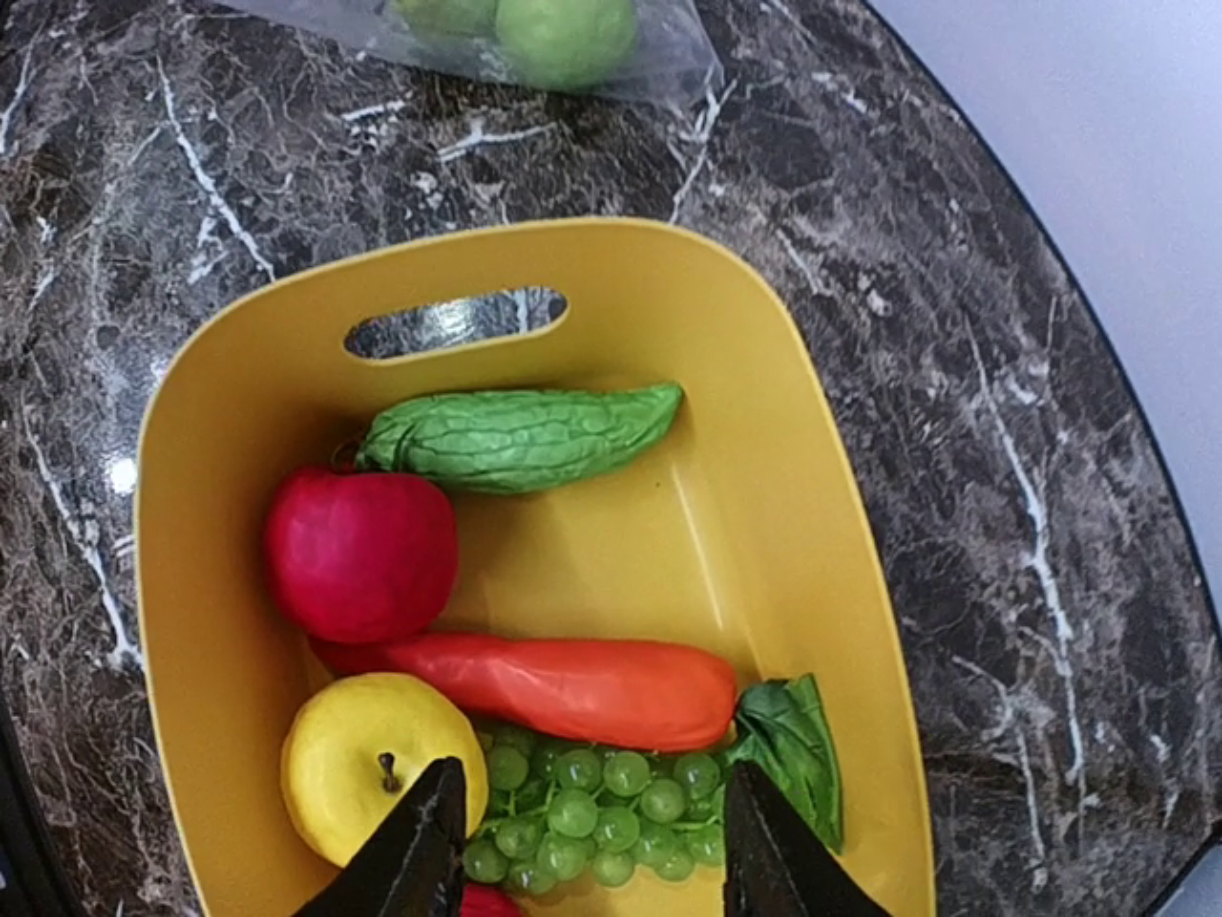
Question: How wide should I open the fingers to get around the green cucumber located at (478, 440)? I need it in centimeters. Format: JSON
Answer: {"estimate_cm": 4.0}

Question: The green cucumber located at (478, 440): how long? I need it in centimeters. Format: JSON
Answer: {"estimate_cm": 12.5}

Question: Give the 3D distance separating the green cucumber located at (478, 440) and the bag located at (617, 48). I need it in centimeters. Format: JSON
Answer: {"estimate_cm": 23.1}

Question: Looking at this photo, what's the depth of the green cucumber located at (478, 440)? I need it in centimeters. Format: JSON
Answer: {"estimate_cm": 25.1}

Question: Tell me which of the bag and the yellow fruit located at (367, 717) sits nearer to the lens. Format: JSON
Answer: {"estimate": "yellow fruit"}

